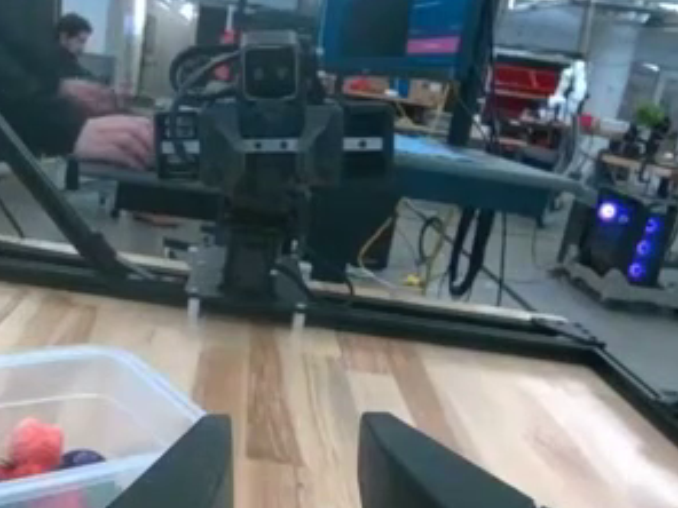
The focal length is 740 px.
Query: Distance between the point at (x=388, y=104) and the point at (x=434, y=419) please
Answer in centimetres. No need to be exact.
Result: 25
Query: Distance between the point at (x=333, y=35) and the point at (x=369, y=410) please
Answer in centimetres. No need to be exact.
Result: 97
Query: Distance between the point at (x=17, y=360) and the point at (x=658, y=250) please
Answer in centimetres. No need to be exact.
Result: 470
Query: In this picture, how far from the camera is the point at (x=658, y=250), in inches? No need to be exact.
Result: 182
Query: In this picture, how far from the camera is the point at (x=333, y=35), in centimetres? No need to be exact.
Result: 141
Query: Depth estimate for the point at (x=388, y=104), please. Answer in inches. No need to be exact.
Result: 23
